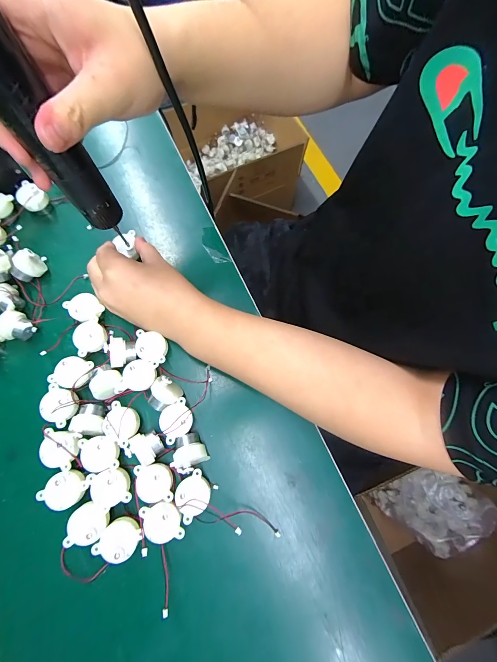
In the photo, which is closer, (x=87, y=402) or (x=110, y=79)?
(x=110, y=79)

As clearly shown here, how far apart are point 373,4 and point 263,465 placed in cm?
43.7

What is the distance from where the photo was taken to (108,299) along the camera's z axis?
279 mm

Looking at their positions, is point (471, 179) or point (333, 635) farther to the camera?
point (333, 635)

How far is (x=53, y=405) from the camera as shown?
0.915 feet

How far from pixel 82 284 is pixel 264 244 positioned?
0.28 metres

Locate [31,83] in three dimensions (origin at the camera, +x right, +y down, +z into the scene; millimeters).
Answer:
(-127, -145, 166)

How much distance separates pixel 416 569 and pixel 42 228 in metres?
1.00

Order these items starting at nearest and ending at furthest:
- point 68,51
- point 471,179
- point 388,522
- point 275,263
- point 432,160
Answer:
point 68,51
point 471,179
point 432,160
point 275,263
point 388,522

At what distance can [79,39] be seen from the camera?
6.79 inches

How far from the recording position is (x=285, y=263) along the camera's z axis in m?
0.45

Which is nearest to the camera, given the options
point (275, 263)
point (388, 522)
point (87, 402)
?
point (87, 402)

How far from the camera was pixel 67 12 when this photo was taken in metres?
0.16

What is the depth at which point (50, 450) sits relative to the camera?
0.27 meters

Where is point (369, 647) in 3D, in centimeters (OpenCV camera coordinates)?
(11.0, 28.8, 25.8)

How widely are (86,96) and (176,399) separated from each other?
24.5cm

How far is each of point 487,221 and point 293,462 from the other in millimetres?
276

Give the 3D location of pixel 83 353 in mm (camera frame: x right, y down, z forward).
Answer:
(-175, 24, 301)

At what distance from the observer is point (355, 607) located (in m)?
0.27

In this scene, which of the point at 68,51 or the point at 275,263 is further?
the point at 275,263

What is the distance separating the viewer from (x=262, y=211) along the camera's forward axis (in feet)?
3.30

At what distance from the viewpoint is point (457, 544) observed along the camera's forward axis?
2.427 feet

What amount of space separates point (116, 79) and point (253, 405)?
0.29 metres
